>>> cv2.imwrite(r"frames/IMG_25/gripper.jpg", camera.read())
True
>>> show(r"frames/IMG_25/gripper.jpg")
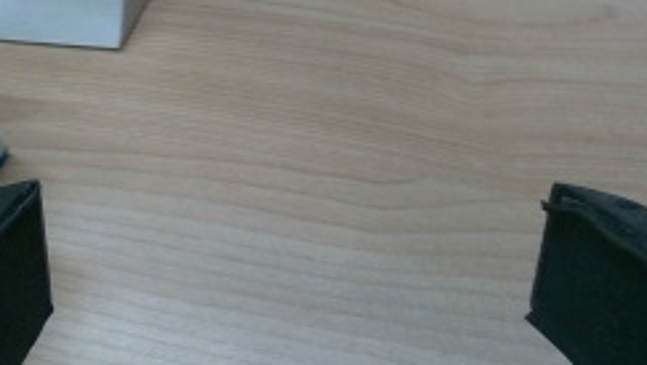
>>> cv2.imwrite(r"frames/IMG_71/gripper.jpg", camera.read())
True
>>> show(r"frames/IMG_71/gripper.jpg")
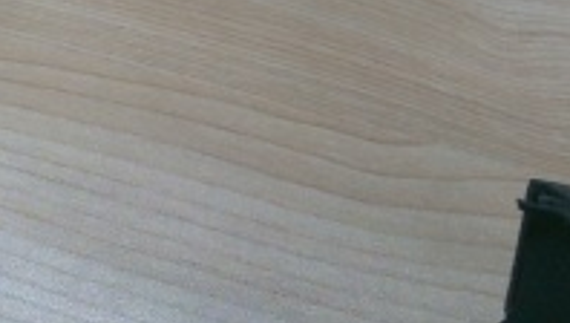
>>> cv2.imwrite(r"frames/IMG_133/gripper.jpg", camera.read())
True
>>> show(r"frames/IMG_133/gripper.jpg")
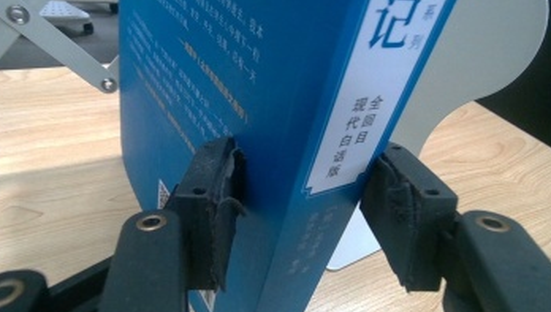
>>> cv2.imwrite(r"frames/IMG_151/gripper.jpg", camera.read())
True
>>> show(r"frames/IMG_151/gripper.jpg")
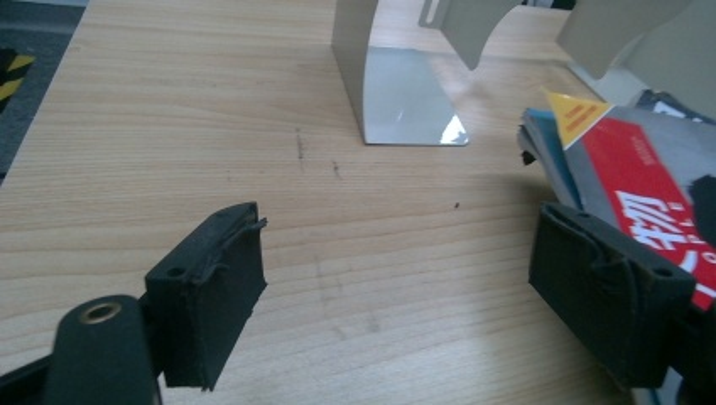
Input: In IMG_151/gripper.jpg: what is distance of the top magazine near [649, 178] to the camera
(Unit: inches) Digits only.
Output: 7.3
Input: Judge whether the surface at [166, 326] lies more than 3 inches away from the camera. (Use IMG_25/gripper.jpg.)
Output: yep
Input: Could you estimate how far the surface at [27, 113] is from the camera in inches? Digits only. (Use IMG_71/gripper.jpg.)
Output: 6.4
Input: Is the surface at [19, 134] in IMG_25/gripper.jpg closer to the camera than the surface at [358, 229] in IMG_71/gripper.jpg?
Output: nope
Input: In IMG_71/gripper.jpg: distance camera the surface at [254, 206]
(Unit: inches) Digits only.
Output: 6.1
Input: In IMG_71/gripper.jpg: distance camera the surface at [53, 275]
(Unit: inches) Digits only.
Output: 5.5
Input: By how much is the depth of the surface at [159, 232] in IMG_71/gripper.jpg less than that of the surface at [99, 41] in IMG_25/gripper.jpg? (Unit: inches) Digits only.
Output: 3.8
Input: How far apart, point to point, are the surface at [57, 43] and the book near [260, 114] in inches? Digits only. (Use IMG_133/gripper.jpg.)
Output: 6.7
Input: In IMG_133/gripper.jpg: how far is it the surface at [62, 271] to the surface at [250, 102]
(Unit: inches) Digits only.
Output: 6.4
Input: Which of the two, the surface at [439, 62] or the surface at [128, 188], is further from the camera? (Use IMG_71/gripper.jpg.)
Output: surface at [439, 62]
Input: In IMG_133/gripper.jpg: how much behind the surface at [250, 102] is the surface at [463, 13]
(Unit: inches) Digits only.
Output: 4.5
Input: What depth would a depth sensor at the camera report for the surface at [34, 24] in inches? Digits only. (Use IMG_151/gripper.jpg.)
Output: 50.9
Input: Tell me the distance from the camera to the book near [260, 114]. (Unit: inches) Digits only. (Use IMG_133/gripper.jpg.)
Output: 3.0
